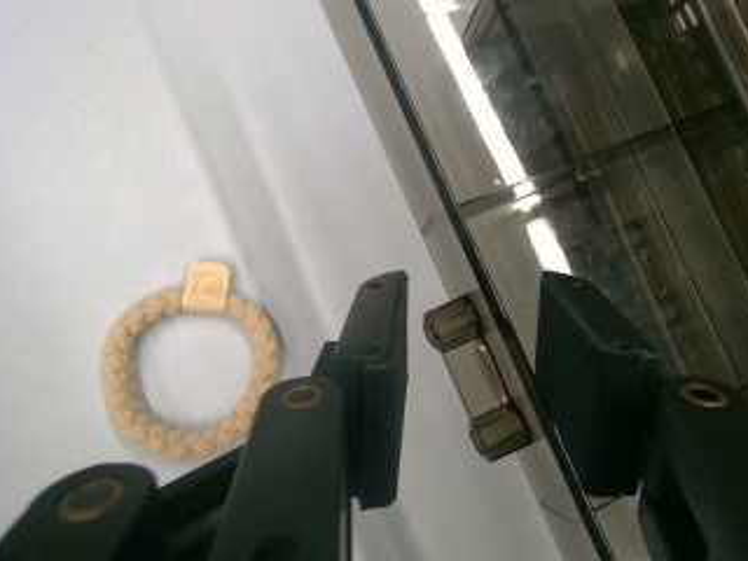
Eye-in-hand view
1. How wide does the hand have to open to take the small cream tag?
A: 14 mm B: 56 mm C: 28 mm
A
2. Compute the depth of the small cream tag in camera coordinates.
A: 241 mm B: 171 mm
B
